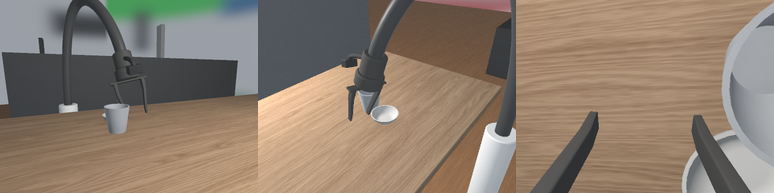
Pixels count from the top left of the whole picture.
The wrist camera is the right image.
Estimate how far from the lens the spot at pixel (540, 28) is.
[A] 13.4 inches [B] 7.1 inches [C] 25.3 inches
[B]
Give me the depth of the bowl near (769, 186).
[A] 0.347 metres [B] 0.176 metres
[B]
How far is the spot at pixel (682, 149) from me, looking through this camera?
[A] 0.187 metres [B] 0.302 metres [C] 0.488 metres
[A]
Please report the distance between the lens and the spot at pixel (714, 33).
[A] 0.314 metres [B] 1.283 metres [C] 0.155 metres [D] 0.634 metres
[C]
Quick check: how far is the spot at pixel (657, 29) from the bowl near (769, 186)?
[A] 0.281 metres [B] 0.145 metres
[B]
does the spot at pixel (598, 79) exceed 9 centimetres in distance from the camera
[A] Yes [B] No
[A]
